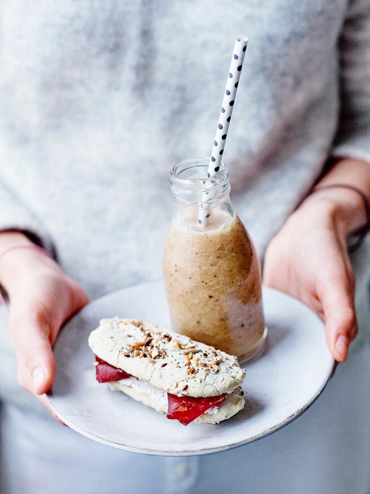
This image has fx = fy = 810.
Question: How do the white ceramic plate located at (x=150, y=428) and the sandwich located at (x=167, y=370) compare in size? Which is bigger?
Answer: white ceramic plate

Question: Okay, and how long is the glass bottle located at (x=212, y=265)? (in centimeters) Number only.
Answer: 14.7

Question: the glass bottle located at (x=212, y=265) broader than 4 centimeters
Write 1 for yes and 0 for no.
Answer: 1

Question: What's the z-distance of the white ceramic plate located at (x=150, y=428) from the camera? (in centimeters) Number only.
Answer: 53.1

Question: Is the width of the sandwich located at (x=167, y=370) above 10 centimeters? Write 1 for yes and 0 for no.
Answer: 0

